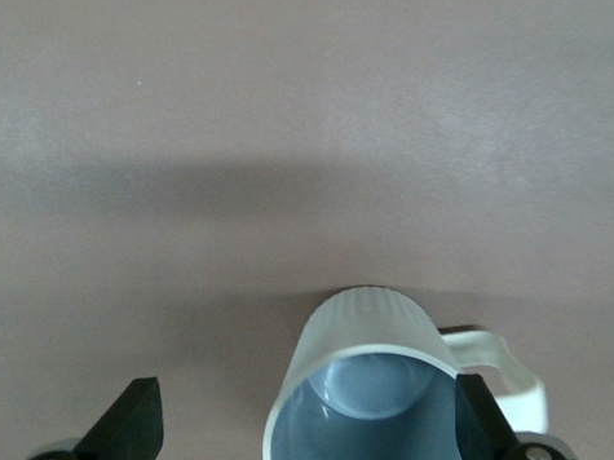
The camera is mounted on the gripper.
Pointing the fingers straight at the cup at (359, 437) calls for a shift of 0.021 metres right and 0.071 metres down.
Projected onto the approach axis, the distance from the fingertips to the cup at (359, 437) comes to 0.084 metres.
